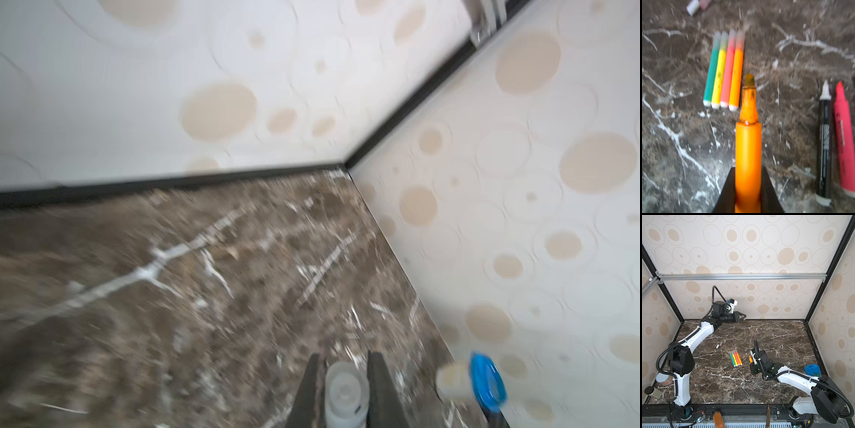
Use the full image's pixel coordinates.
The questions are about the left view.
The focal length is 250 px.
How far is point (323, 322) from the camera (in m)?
0.425
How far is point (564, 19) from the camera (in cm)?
45.3
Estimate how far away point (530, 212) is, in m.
0.545
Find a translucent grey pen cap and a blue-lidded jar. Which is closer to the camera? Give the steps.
Translucent grey pen cap: pixel (346, 389), depth: about 7.3 cm
Blue-lidded jar: pixel (488, 381), depth: about 48.0 cm
Compare the depths: 7.3 < 48.0
Closer to the camera: translucent grey pen cap
